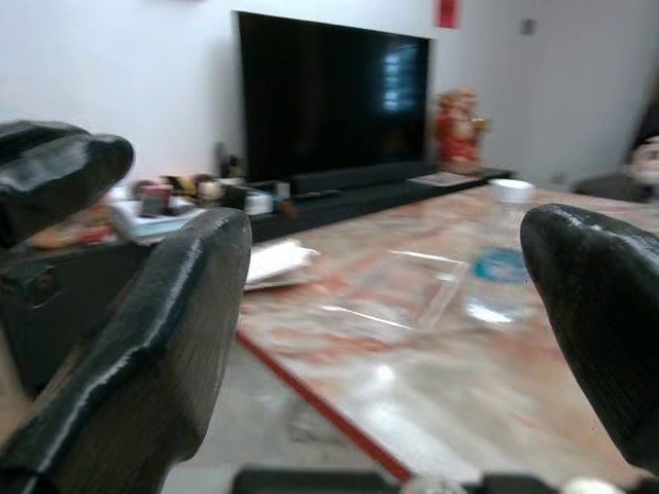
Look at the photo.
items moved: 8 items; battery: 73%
Q: Does the bottle @ <499, 257> sit beyond the 6 inches mark from the camera?
A: Yes.
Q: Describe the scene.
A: A robot gripper with dark fingers is over a glossy, marble-patterned table with a clear bottle and a flat transparent item on it. Behind the table, a large black TV stands on a dark cabinet beside a red and gold figurine. Assorted clutter sits on the left, and the wall is pale.
Q: In this picture, how far from the camera is pixel <616, 287> (inches)?
A: ~2.7 inches.
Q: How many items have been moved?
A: 8 items
Q: Can you tell if pixel <589, 224> is closer to the camera than pixel <452, 369>?
A: Yes.
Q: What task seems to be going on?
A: Possibly reaching for a tabletop item
